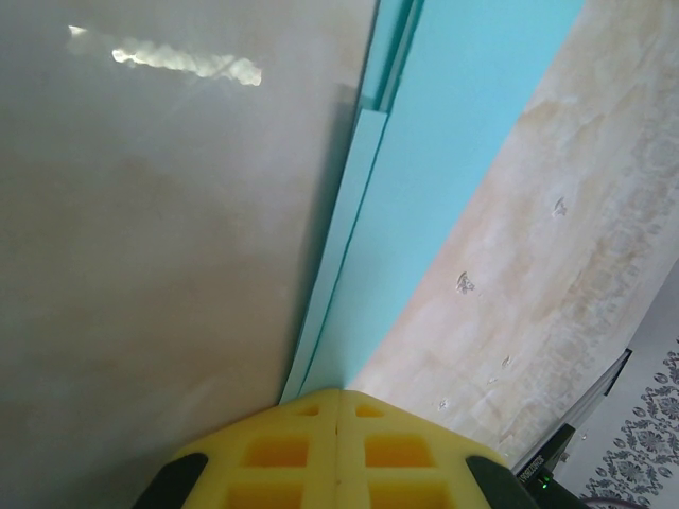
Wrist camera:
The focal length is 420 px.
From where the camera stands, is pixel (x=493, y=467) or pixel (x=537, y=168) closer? pixel (x=493, y=467)
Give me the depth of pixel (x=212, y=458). 6.2 cm
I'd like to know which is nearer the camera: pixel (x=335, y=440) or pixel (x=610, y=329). pixel (x=335, y=440)
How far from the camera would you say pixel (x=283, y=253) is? 6.7 cm
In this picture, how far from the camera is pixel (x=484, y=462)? 6.1 cm
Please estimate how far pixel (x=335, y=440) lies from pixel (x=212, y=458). 1.9 cm
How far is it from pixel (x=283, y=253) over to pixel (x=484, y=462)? 4.3 cm
